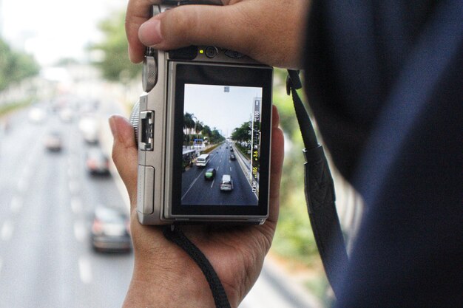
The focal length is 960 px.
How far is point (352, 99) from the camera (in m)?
0.30
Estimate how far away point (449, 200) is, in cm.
28.4
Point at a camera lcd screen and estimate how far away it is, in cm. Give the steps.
Pixel: (221, 142)
Edges: (220, 213), (222, 68)
Apparent size = √((222 - 220)² + (213 - 68)²) = 145 px
Physical size ≈ 7.3 cm
Distance = focal length · physical size / apparent size = 960 · 7.3 / 145 = 48.3 cm
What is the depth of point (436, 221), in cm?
28.4
